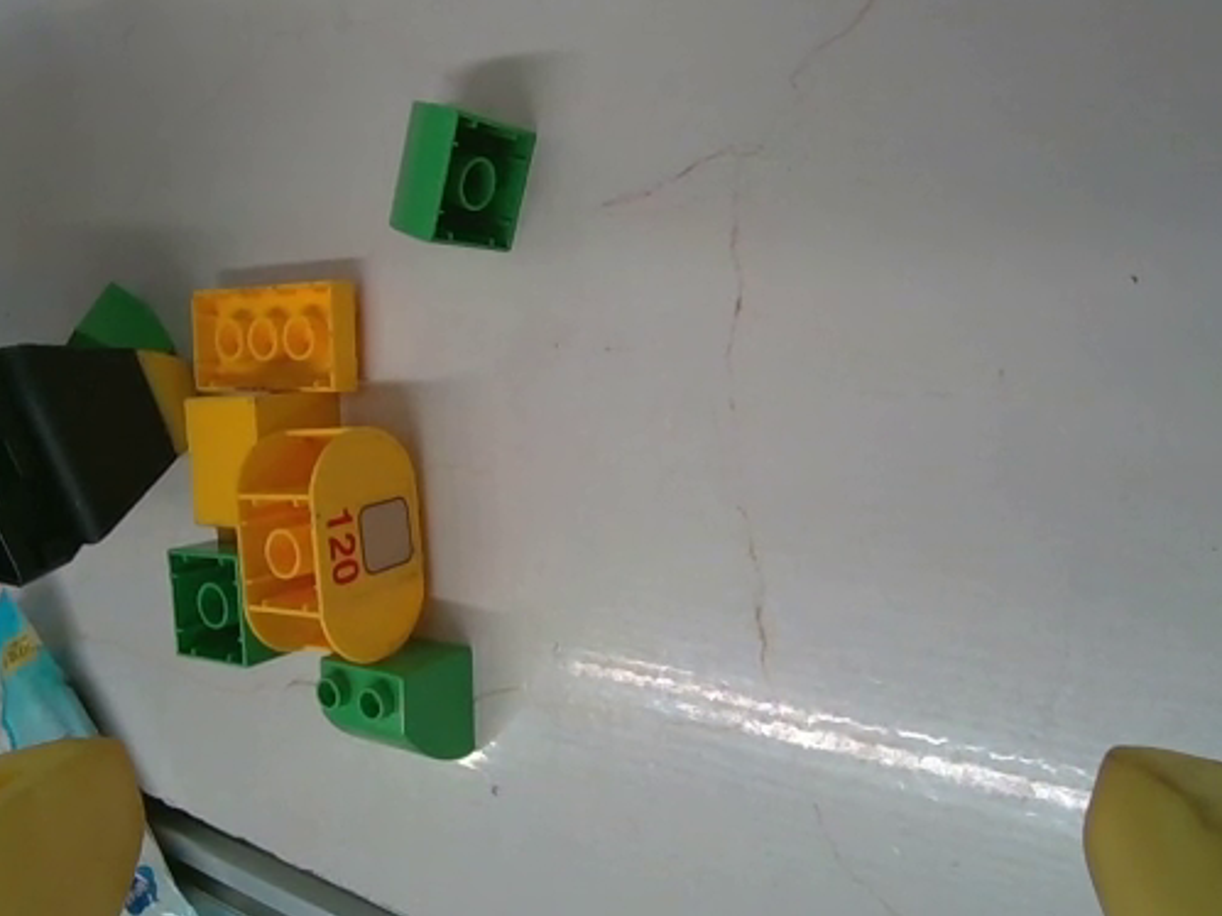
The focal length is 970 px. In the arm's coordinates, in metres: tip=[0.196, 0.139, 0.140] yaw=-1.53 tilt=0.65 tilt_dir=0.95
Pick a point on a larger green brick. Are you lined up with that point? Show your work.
Larger green brick: at (204, 569)
Where the gripper would land if lowered straight down: (925, 561)
Gap right in the image: about -0.191 m
Gap up in the image: about -0.018 m
Image right, in the arm's axes = (cos(yaw), sin(yaw)) = (cos(-1.53), sin(-1.53)) = (0.041, -0.999)
Image up, in the arm's axes = (-sin(yaw), cos(yaw)) = (0.999, 0.041)
Move = gap right * image right + gap up * image up = -0.191 * (0.041, -0.999) + (-0.018) * (0.999, 0.041) = (-0.026, 0.190) m
New position = tip + move = (0.196, 0.139) + (-0.026, 0.190) = (0.170, 0.329) m
Length of the move = sqrt((-0.026)^2 + 0.190^2) = 0.192 m
Lined up (within 0.02 m)? 0.192 >= 0.02, so no
